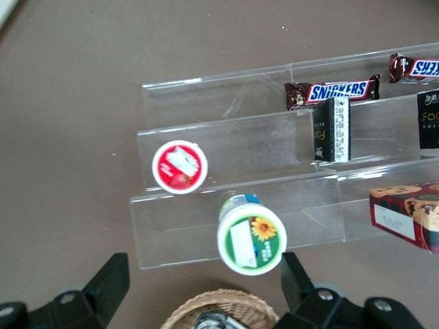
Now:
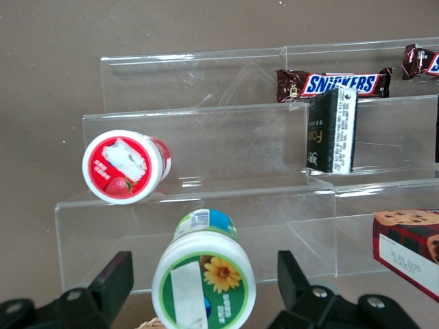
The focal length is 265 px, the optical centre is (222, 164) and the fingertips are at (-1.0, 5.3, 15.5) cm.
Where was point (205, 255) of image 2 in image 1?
[252, 216]
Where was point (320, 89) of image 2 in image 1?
[321, 96]
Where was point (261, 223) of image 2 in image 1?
[283, 203]
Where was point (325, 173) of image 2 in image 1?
[329, 162]
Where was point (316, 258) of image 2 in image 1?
[327, 229]
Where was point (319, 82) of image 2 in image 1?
[320, 91]
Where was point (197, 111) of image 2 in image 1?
[225, 122]
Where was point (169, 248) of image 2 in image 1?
[225, 215]
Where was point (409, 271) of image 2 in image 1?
[395, 227]
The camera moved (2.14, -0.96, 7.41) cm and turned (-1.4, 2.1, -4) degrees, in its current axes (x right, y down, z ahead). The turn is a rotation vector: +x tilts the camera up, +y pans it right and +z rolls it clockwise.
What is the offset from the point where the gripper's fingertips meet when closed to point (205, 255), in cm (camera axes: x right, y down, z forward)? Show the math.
Same point in image 1: (252, 216)
Lens distortion: small
Without the rotation = (252, 216) rotated by (1.4, -2.1, 4) degrees = (239, 211)
Shift in y = 211 - 255 = -44 px
Pixels from centre = 211 - 164 = 47 px
Depth = (focal length * move down - pixels from centre * move ahead) / shift = (265 * (-0.96) - 47 * 7.41) / (-44) = (-254.4 - 348.27) / (-44) = -602.67 / (-44) = 13.7 cm
Right of the camera = (x - centre x) * depth / focal length = (205 - 222) * 13.7 / 265 = -0.9 cm
Down from the camera = (y - centre y) * depth / focal length = (255 - 164) * 13.7 / 265 = 4.7 cm
Offset = (right, down, depth) - fingertips = (-0.9, 4.7, 13.7) - (-1.0, 5.3, 15.5) = (0.1, -0.6, -1.8) cm
Would closing now pinch that exact spot? yes
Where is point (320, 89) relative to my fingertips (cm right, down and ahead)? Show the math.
Same point in image 1: (321, 96)
Lens distortion: small
Without the rotation = (321, 96) rotated by (1.4, -2.1, 4) degrees = (315, 97)
Shift in y = 97 - 89 = 8 px, too small to triangulate
Depth by eye: about 31.9 cm
Right of the camera: about 11.9 cm
Down from the camera: about -9.2 cm
Offset = (right, down, depth) - fingertips = (11.9, -9.2, 31.9) - (-1.0, 5.3, 15.5) = (12.9, -14.5, 16.4) cm
Would closing now pinch that exact spot? no
